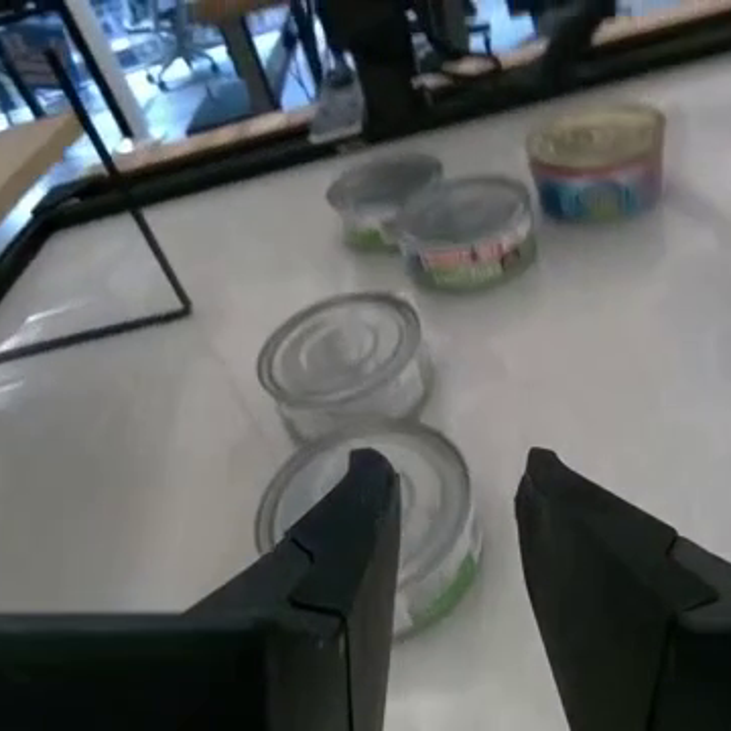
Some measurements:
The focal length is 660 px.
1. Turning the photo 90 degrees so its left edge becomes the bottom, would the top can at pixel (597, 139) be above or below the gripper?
above
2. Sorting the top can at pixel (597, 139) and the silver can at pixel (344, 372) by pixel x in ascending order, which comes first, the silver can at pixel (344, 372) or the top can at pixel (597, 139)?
the silver can
